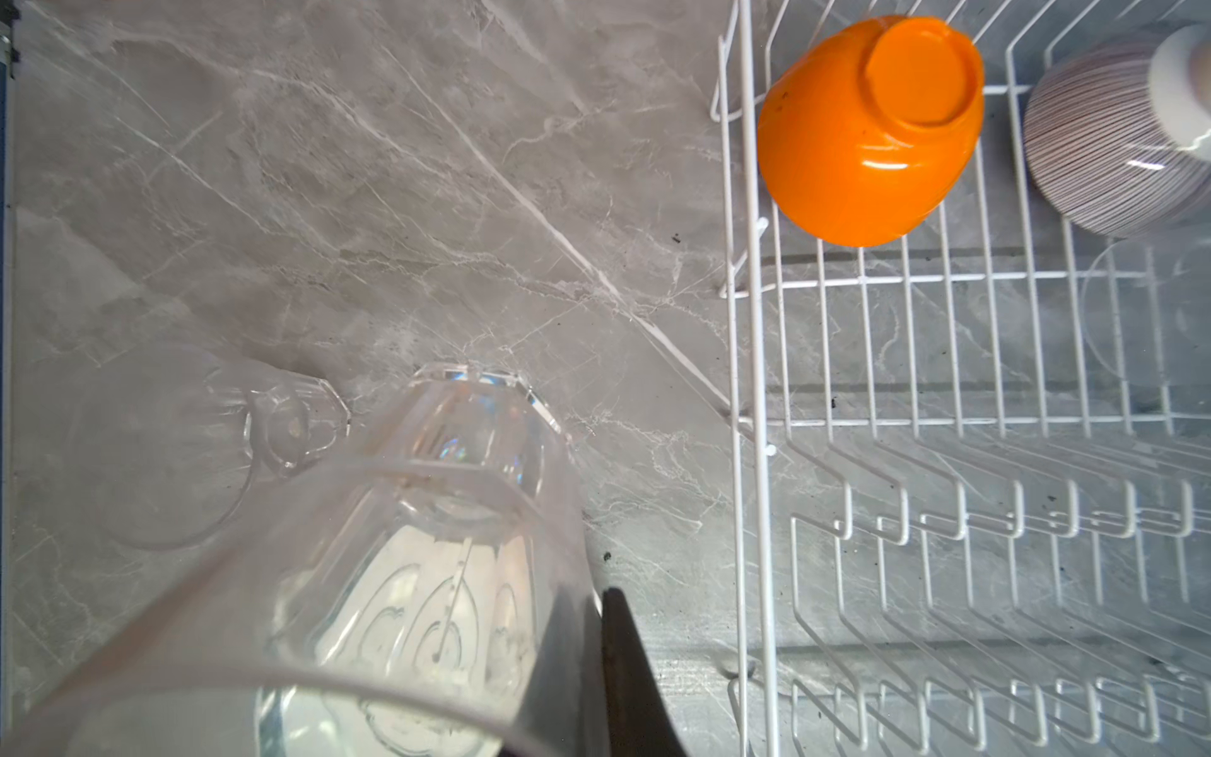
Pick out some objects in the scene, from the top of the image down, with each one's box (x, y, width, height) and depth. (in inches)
white wire dish rack: [712, 0, 499, 757]; 10.5 in
orange bowl: [757, 16, 227, 231]; 8.1 in
clear drinking glass: [67, 343, 282, 206]; 10.6 in

